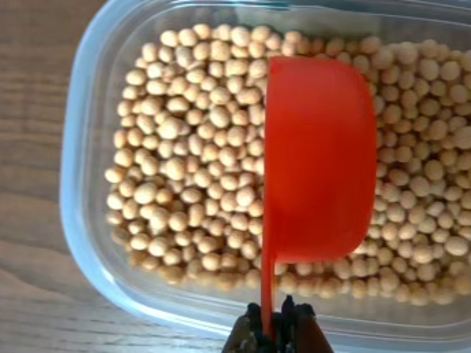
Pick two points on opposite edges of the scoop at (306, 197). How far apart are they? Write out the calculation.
True size ≈ 2.6 cm
Edge pixels: (264, 196), (373, 199)
Size in pixels = √((373 − 264)² + (199 − 196)²) = 109 px
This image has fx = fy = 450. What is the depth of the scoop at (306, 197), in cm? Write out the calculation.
Distance = focal length × true size ÷ size in pixels = 450 × 2.6 ÷ 109 = 10.7 cm
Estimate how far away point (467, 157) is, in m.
0.156
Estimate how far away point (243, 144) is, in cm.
15.9
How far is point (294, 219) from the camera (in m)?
0.103
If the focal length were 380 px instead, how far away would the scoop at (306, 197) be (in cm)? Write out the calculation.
Distance = focal length × true size ÷ size in pixels = 380 × 2.6 ÷ 109 = 9.1 cm
